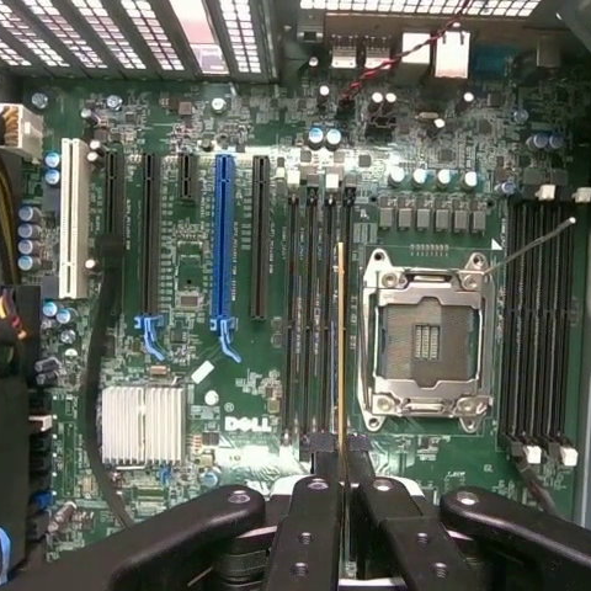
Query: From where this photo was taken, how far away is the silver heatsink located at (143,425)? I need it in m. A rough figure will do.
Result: 0.27 m
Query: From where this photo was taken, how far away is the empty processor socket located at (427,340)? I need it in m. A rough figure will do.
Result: 0.27 m
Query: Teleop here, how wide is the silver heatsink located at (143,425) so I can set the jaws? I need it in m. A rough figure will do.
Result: 0.05 m
